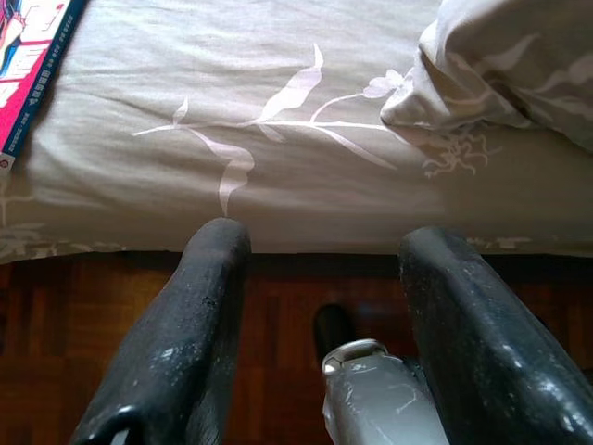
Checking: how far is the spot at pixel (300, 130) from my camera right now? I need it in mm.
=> About 274 mm.
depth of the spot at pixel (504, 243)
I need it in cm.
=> About 31 cm.
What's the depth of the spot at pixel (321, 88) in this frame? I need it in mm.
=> About 277 mm.
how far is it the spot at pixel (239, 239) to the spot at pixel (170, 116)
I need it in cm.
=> About 23 cm.
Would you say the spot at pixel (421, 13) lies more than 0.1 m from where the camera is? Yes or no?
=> Yes.
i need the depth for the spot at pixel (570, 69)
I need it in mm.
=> About 182 mm.
